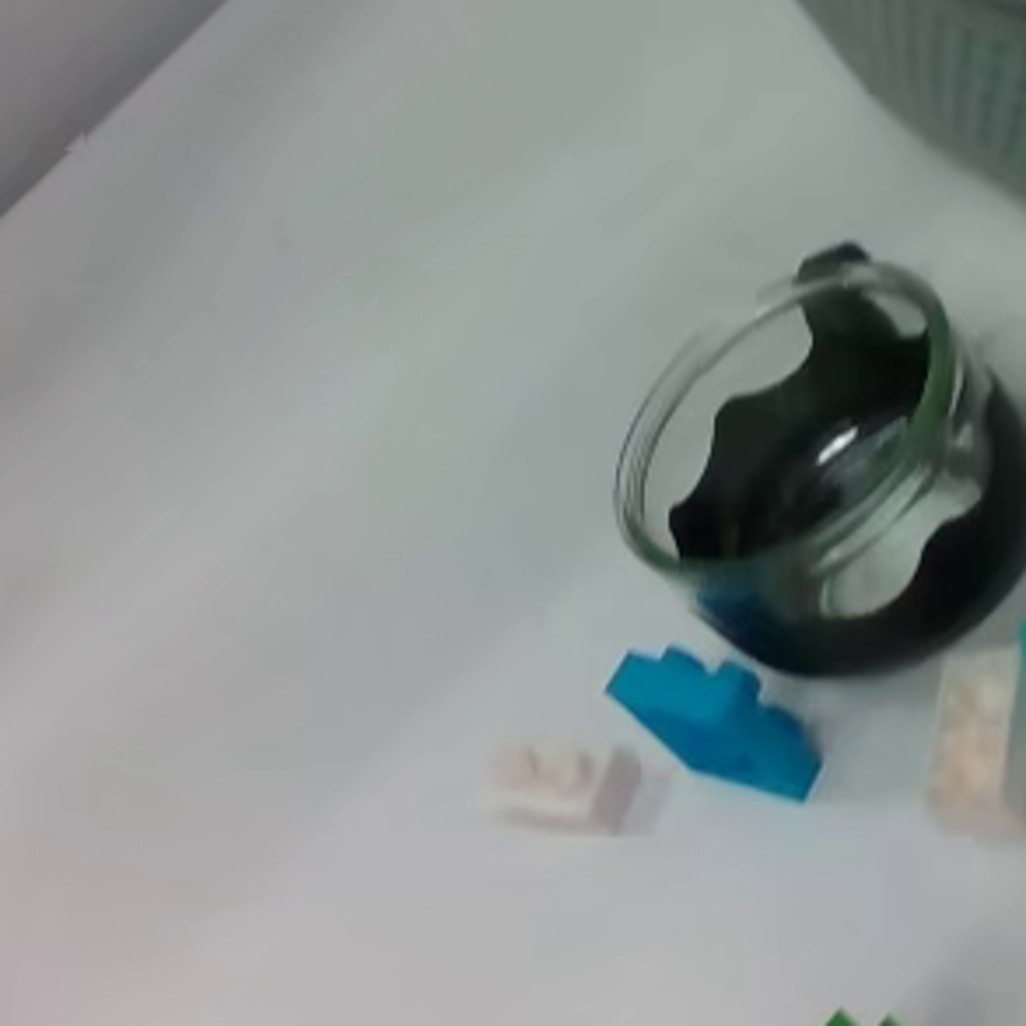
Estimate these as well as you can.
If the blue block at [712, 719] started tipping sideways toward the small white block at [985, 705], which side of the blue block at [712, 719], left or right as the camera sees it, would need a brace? Right.
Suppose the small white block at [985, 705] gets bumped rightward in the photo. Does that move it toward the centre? No.
